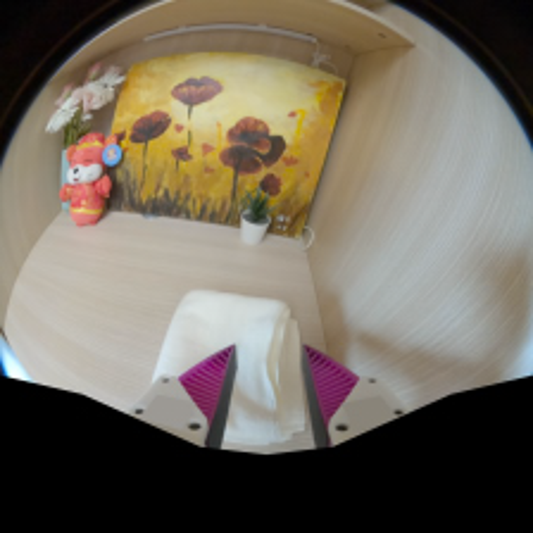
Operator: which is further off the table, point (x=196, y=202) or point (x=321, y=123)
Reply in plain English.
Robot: The one that's higher is point (x=321, y=123).
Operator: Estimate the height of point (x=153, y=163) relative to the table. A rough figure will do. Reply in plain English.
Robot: Point (x=153, y=163) is 126 mm above the table.
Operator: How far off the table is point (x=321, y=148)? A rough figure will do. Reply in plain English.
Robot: Relative to the table, the height of point (x=321, y=148) is 214 mm.
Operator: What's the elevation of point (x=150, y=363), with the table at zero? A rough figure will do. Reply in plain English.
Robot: Point (x=150, y=363) is 0 mm above the table.
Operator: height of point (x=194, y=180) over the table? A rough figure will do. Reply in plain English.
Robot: Measured up from the table, point (x=194, y=180) is at 97 mm.
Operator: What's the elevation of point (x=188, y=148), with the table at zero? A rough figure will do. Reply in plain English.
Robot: Point (x=188, y=148) is 161 mm above the table.
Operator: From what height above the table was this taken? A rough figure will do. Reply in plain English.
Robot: The camera is 274 mm above the table.
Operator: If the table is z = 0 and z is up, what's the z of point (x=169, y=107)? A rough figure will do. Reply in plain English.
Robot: Measured up from the table, point (x=169, y=107) is at 252 mm.
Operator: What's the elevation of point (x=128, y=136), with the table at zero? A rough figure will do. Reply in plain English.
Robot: Point (x=128, y=136) is 190 mm above the table.
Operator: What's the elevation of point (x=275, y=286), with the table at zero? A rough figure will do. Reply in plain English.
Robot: Relative to the table, the height of point (x=275, y=286) is 0 mm.
